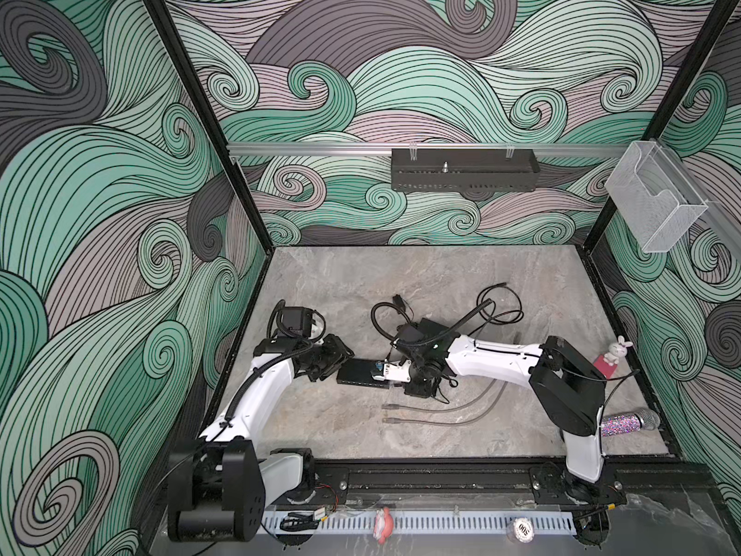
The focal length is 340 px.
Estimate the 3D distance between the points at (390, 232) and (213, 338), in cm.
65.3
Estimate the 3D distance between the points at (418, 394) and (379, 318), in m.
0.321
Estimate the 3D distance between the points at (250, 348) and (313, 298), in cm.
23.2
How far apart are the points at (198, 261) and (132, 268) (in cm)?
21.4
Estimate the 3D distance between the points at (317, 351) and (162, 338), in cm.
36.1
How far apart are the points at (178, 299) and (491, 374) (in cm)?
75.0
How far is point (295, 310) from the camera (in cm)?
68.6
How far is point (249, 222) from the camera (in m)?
1.166
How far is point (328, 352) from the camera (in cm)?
75.5
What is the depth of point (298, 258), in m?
1.218
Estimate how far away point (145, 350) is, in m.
0.710
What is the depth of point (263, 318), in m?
1.046
